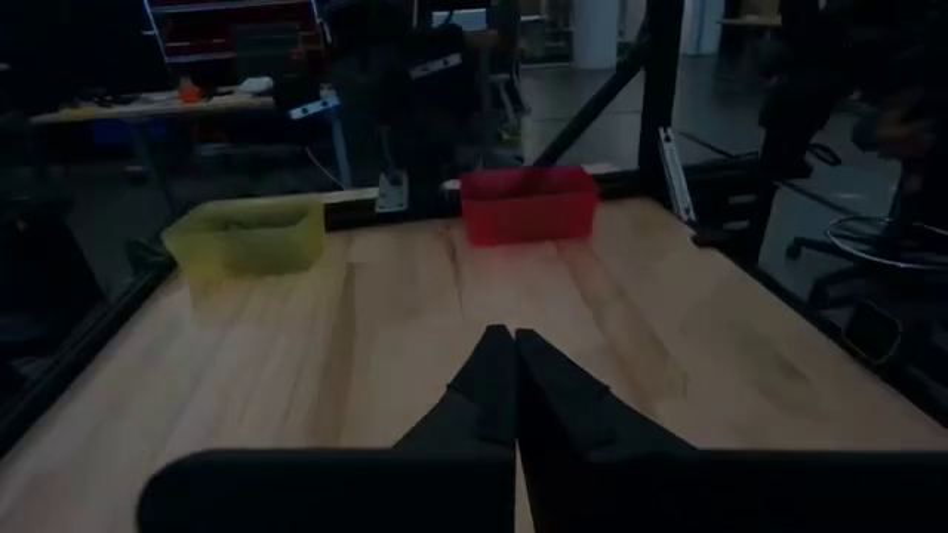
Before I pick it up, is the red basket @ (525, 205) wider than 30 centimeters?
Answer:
No
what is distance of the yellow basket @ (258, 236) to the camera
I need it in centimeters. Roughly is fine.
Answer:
60 centimeters
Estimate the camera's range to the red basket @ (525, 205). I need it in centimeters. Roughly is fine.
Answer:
63 centimeters
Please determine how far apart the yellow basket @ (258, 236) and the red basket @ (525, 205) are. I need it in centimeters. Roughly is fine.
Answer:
34 centimeters
